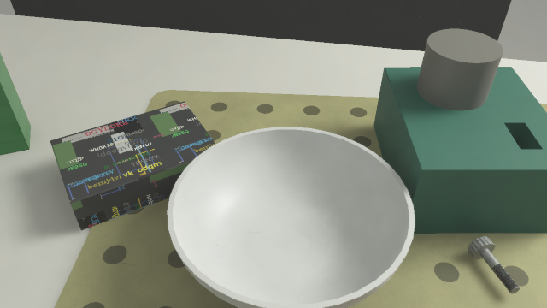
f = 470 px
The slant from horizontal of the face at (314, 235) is 0°.
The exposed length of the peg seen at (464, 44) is 4 centimeters.
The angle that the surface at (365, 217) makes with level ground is 40°.
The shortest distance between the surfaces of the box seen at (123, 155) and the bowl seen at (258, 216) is 1 centimeter.
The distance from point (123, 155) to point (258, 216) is 10 centimeters.
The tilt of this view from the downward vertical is 49°.
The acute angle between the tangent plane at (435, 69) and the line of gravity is 0°.
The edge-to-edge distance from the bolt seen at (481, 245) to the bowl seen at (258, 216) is 5 centimeters.
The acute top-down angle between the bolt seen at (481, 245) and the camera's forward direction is 17°.
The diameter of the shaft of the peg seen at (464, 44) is 5 centimeters.
